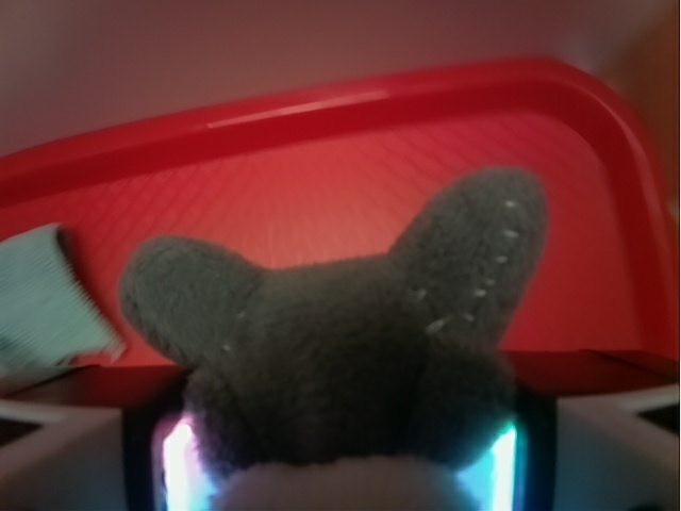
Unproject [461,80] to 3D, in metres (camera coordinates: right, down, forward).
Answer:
(0.071, -0.093, 0.176)

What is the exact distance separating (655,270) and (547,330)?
63mm

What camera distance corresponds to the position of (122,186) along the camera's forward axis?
0.645 feet

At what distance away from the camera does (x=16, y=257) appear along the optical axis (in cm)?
19.1

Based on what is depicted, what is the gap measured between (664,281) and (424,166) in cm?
13.5

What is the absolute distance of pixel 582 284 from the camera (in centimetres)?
17.6

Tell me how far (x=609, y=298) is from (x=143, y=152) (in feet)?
0.867

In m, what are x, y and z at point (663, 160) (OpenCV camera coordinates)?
(0.172, -0.051, 0.158)

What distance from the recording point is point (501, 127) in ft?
0.609

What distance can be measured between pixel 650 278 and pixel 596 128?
8.3 cm

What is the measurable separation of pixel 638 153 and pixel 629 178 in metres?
0.013

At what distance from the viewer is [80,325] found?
0.619 feet

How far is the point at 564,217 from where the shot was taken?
0.180m

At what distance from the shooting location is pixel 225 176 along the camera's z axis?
7.60 inches

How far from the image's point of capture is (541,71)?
172 mm

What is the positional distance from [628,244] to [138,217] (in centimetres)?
26.5

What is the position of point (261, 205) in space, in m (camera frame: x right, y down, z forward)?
(-0.034, -0.030, 0.190)

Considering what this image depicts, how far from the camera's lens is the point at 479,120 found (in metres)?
0.187
